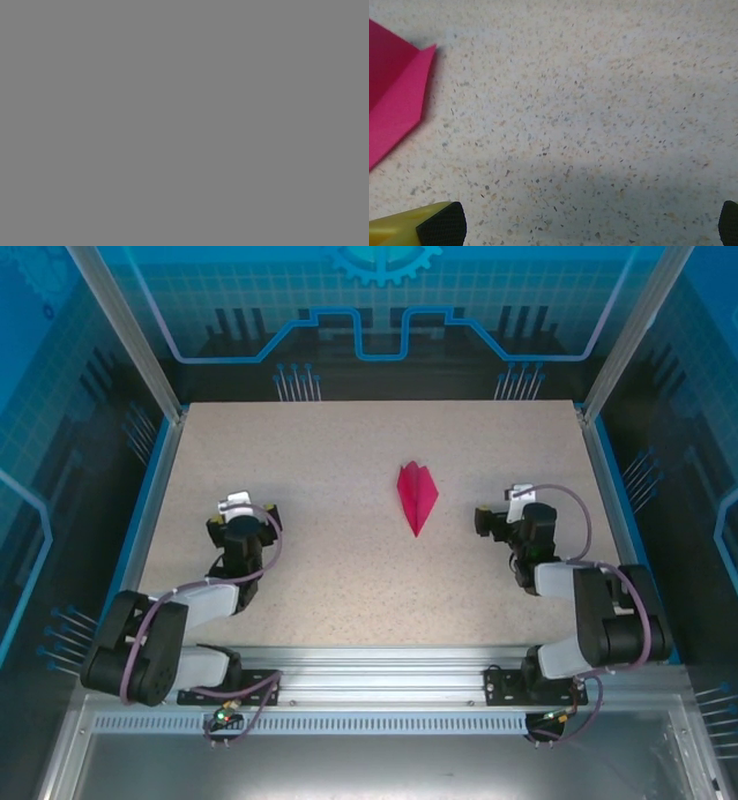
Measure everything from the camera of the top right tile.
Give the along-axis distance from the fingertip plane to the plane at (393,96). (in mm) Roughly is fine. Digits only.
132
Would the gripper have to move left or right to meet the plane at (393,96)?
left
